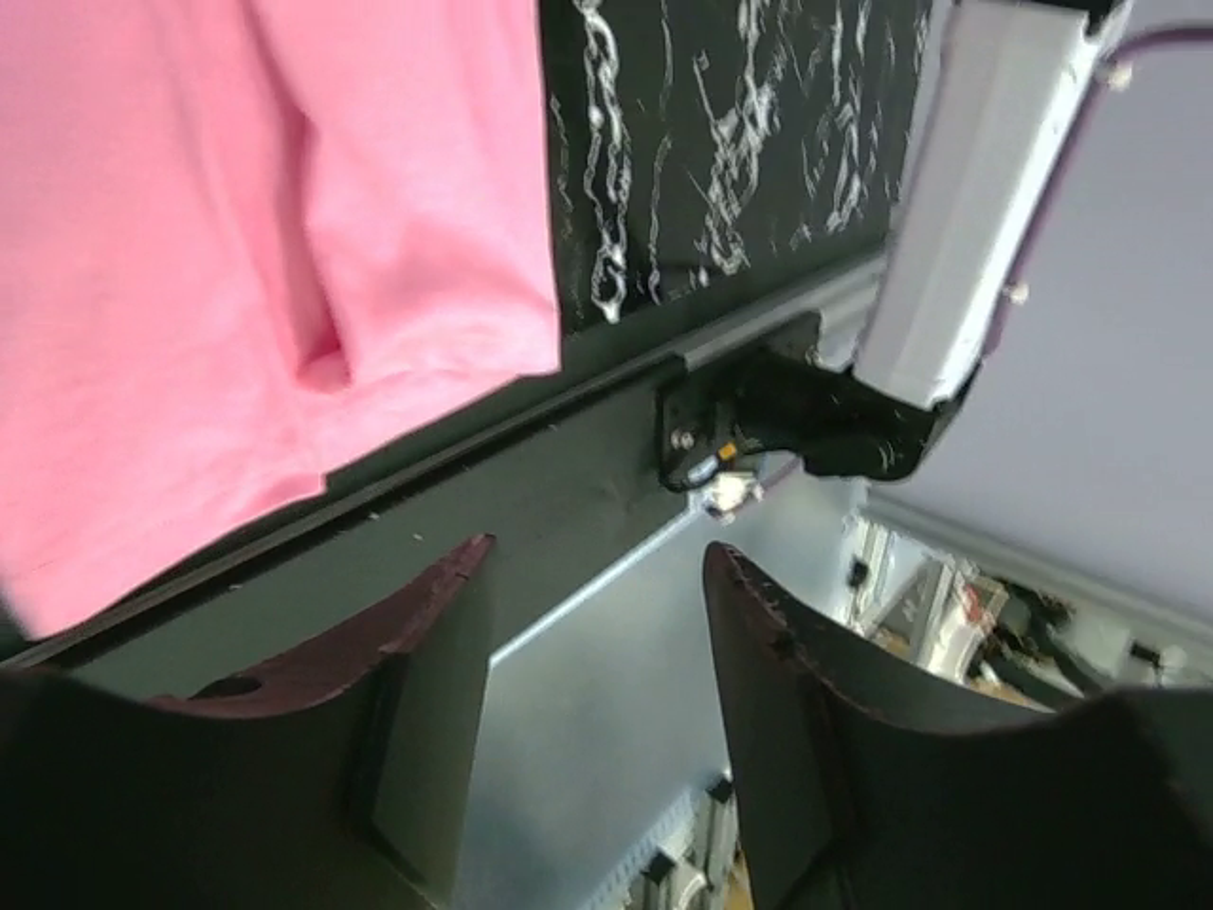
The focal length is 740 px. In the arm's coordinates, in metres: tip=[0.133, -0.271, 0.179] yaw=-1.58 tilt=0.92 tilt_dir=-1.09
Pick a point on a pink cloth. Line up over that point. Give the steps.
Pink cloth: pixel (275, 203)
Going straight down, the gripper lands at: (235, 367)
Gap right in the image ~ 0.024 m
Gap up in the image ~ 0.048 m
Image right, in the arm's axes = (cos(yaw), sin(yaw)) = (cos(-1.58), sin(-1.58)) = (-0.009, -1.000)
Image up, in the arm's axes = (-sin(yaw), cos(yaw)) = (1.000, -0.009)
Move = gap right * image right + gap up * image up = 0.024 * (-0.009, -1.000) + 0.048 * (1.000, -0.009) = (0.048, -0.024) m
Target = tip + move = (0.133, -0.271) + (0.048, -0.024) = (0.181, -0.295) m
Length of the move = sqrt(0.048**2 + (-0.024)**2) = 0.054 m
Lined up before the move (within 0.02 m)? 0.054 >= 0.02, so no
